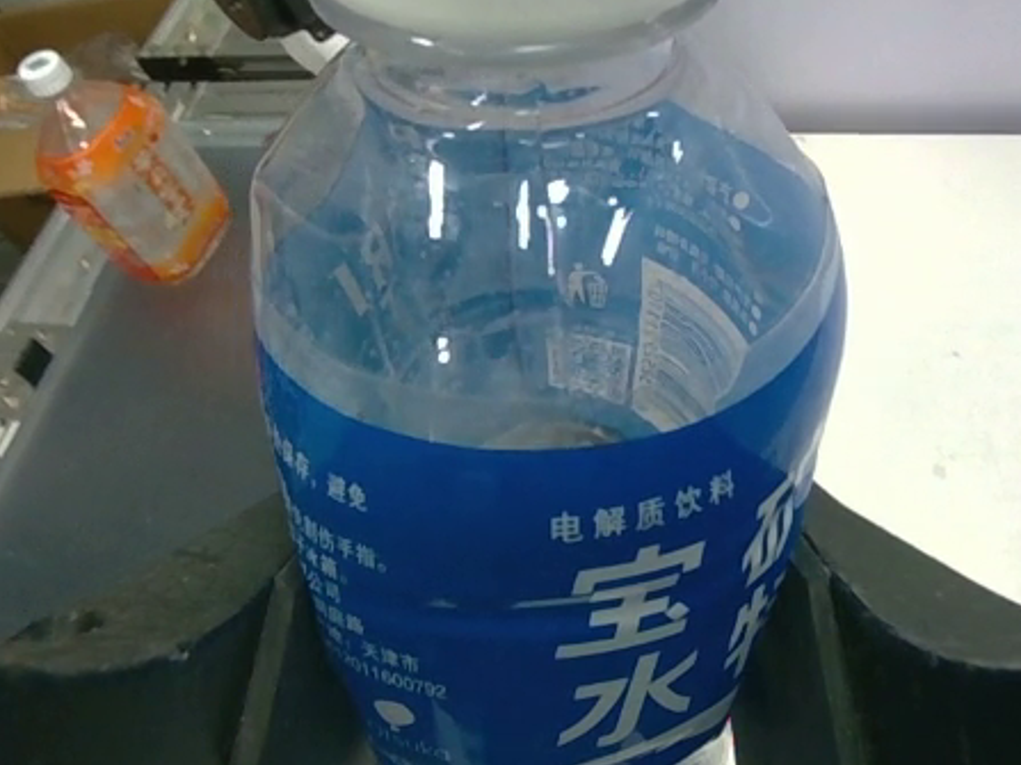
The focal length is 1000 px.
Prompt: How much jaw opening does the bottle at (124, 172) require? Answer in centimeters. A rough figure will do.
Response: About 10 centimeters.

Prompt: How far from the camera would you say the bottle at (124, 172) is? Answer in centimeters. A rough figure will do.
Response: About 73 centimeters.

